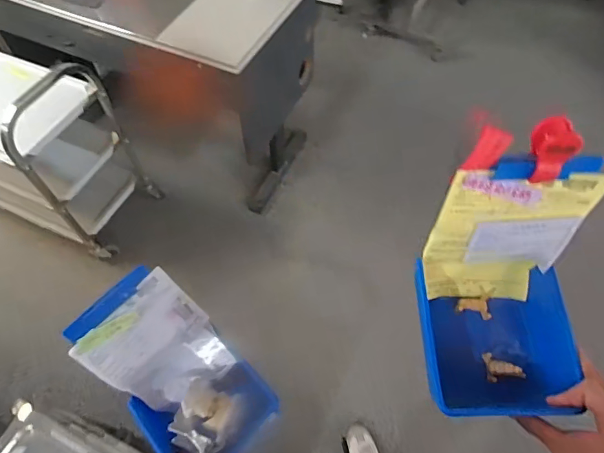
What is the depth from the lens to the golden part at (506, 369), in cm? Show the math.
Edge pixels: (486, 374), (525, 374)
Physical size across the view ≈ 4.5 cm
Size in pixels = 525 − 486 = 39 px
Focal length ≈ 420 px
Depth = focal length × physical size ÷ size in pixels = 420 × 4.5 ÷ 39 = 48.5 cm
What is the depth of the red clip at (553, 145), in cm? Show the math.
Edge pixels: (553, 116), (552, 180)
Physical size across the view ≈ 5.6 cm
Size in pixels = √((553 − 552)² + (180 − 116)²) = 64 px
Depth = focal length × physical size ÷ size in pixels = 420 × 5.6 ÷ 64 = 36.8 cm
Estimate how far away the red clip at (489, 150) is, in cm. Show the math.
Edge pixels: (493, 126), (469, 170)
Physical size across the view ≈ 4.4 cm
Size in pixels = √((493 − 469)² + (170 − 126)²) = 50 px
Depth = focal length × physical size ÷ size in pixels = 420 × 4.4 ÷ 50 = 37.0 cm
